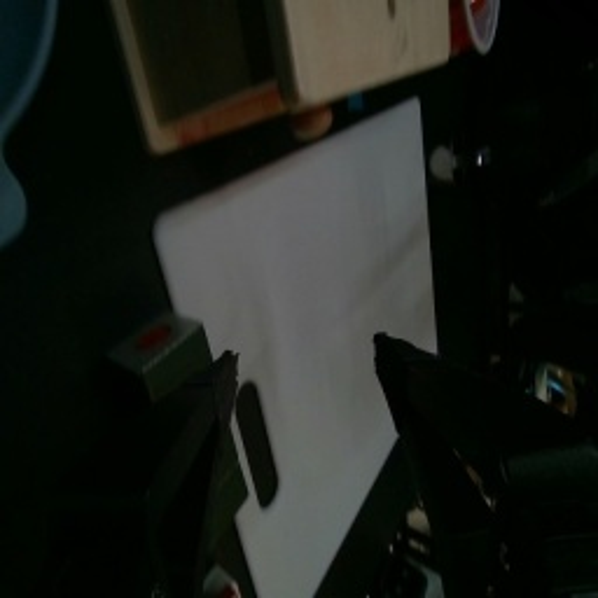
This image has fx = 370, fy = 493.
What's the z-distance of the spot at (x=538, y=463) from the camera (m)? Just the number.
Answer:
0.071
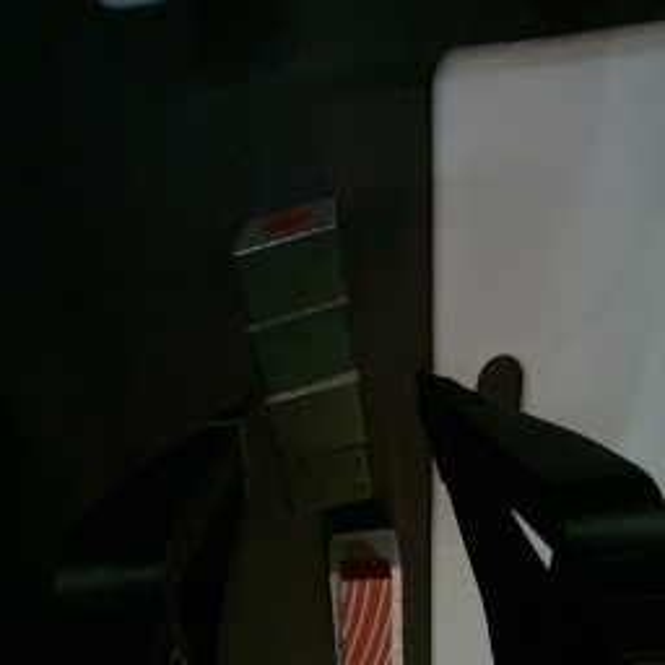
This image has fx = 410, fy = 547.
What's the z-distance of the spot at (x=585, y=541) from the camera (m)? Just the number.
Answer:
0.071
